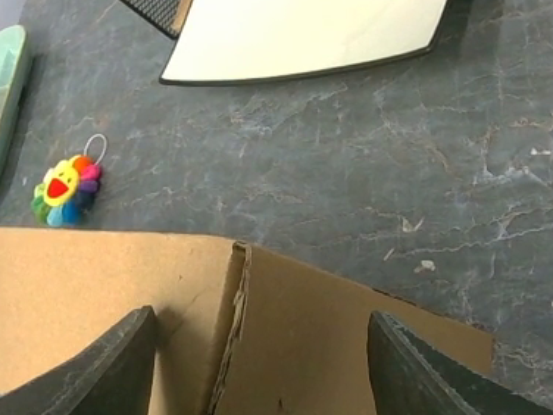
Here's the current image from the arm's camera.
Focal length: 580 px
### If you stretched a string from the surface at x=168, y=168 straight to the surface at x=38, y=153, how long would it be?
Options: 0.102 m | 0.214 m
0.214 m

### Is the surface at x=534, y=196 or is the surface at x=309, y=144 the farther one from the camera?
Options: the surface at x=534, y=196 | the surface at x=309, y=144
the surface at x=309, y=144

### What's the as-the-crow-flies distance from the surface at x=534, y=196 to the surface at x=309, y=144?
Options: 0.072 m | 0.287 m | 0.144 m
0.144 m

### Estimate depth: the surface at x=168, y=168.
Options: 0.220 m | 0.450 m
0.450 m

